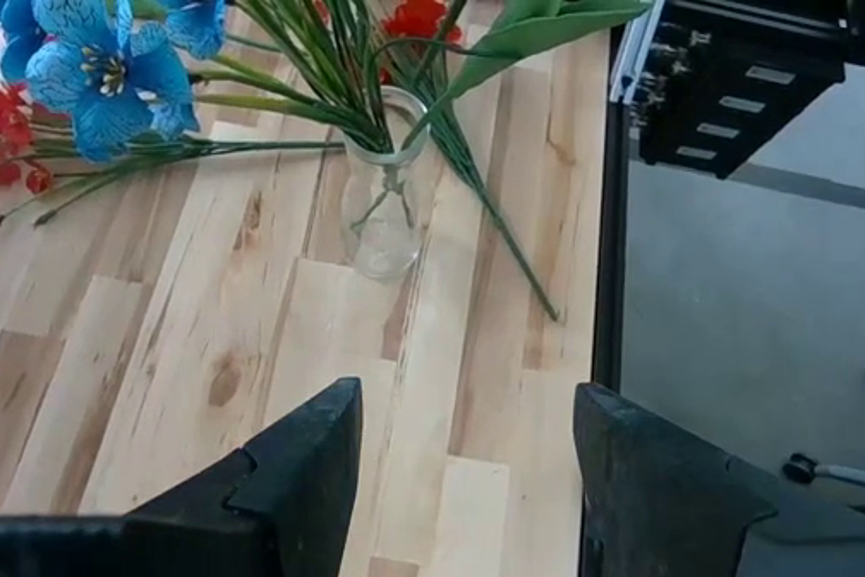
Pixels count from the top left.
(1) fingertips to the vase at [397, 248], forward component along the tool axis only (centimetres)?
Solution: 30.4
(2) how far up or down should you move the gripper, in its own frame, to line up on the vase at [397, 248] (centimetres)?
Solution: 3.9 down
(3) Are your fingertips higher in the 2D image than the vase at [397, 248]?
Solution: no
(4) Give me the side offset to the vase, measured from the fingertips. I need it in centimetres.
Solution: 3.2 left
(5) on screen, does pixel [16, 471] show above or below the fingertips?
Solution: below
